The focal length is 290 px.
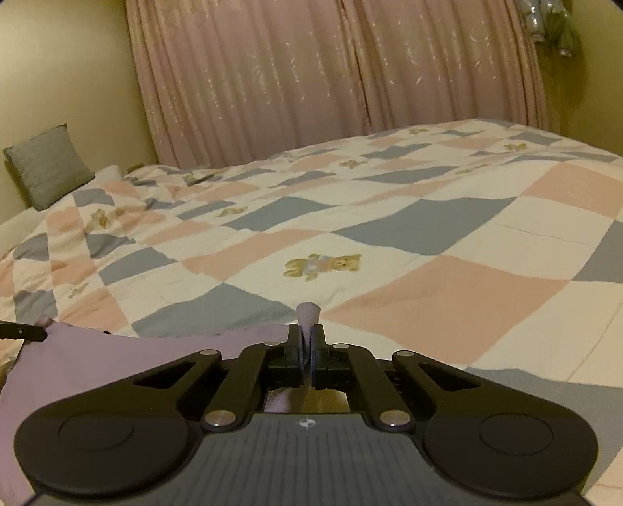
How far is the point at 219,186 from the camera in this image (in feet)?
2.90

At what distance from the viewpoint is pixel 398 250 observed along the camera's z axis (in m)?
0.30

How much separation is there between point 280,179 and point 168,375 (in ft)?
2.54

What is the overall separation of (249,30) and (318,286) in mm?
1834

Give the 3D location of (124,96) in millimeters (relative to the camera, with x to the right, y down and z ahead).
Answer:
(-1302, -1121, 1544)

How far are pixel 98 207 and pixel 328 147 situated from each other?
2.663 ft

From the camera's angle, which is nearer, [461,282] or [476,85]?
[461,282]

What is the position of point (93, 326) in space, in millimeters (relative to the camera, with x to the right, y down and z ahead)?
(-306, 100, 320)

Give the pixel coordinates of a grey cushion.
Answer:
[47, 171]

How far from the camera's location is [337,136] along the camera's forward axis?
5.463ft

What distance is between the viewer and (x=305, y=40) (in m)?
1.40

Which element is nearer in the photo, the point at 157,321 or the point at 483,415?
the point at 483,415

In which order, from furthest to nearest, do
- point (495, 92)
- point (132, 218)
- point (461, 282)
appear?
point (495, 92) → point (132, 218) → point (461, 282)

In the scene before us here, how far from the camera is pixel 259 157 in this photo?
181.2 centimetres

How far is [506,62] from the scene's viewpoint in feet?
3.96

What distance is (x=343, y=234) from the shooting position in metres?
0.36

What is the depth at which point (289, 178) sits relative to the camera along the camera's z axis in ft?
2.58
